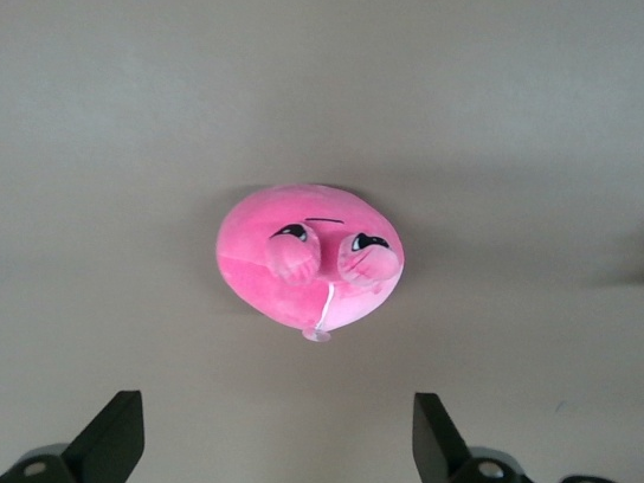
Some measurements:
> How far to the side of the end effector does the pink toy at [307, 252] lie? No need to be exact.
right: 0.01 metres
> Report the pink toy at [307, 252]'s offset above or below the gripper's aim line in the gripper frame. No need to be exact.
up: 0.04 metres
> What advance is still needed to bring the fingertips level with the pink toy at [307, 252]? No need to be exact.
0.19 metres
